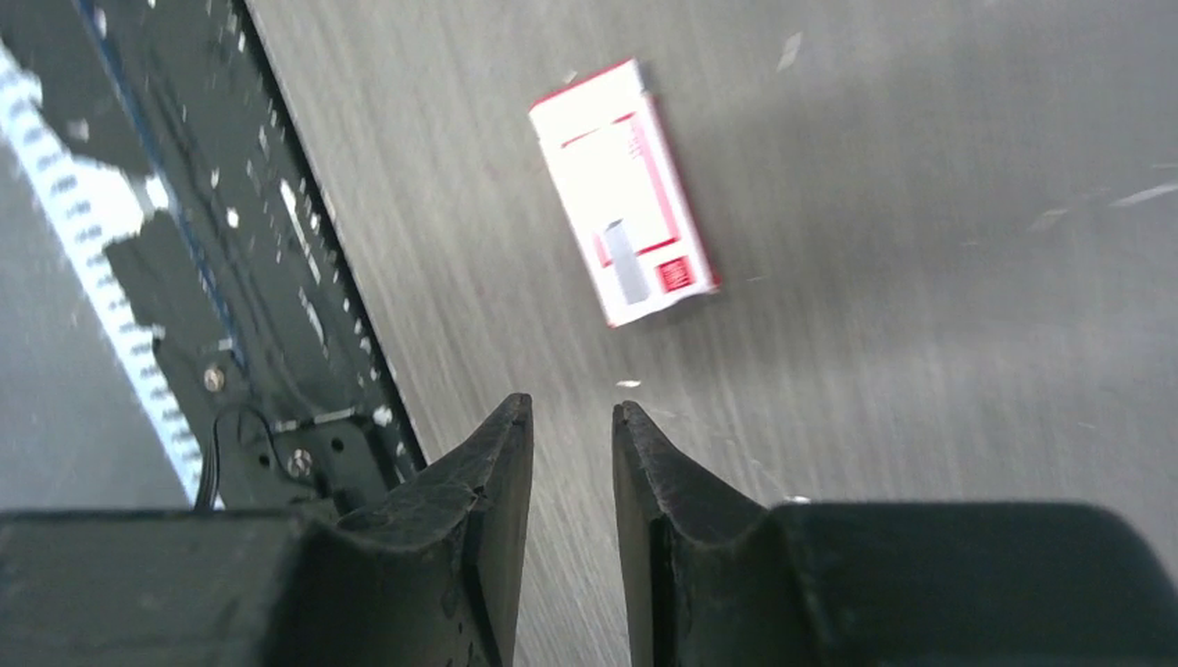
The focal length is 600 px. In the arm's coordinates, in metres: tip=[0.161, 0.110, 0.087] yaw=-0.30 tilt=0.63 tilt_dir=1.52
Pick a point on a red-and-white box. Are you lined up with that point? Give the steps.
Red-and-white box: pixel (603, 145)
Where the gripper would land, going straight down: (611, 334)
Error right in the image ≈ -0.001 m
Error up in the image ≈ 0.067 m
Image right, in the arm's axes = (cos(yaw), sin(yaw)) = (cos(-0.30), sin(-0.30)) = (0.955, -0.296)
Image up, in the arm's axes = (-sin(yaw), cos(yaw)) = (0.296, 0.955)
Move = error right · image right + error up · image up = -0.001 · (0.955, -0.296) + 0.067 · (0.296, 0.955) = (0.019, 0.064) m
New position = tip + move = (0.161, 0.110) + (0.019, 0.064) = (0.180, 0.174) m
Distance to move = √(0.019² + 0.064²) = 0.067 m
Lined up (within 0.02 m)? 0.067 ≥ 0.02, so no
